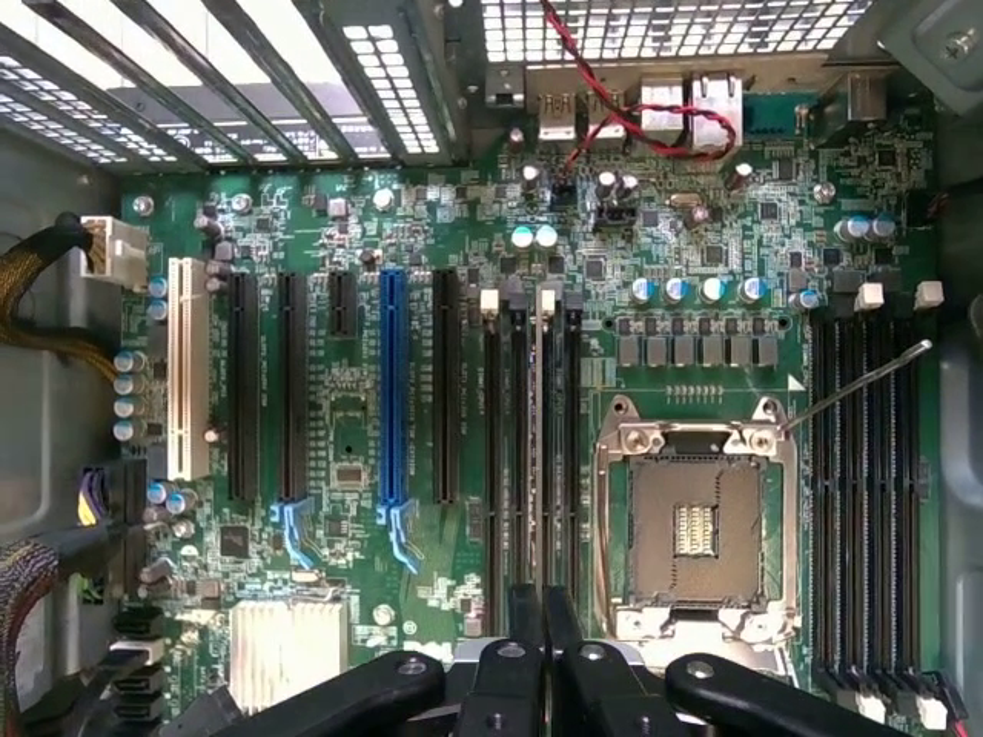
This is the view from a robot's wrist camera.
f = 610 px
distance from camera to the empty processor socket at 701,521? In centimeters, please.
23.2 cm.
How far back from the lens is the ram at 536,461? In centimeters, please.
23.3 cm.
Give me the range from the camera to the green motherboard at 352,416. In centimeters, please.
24.3 cm.
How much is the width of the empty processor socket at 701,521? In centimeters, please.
4.8 cm.
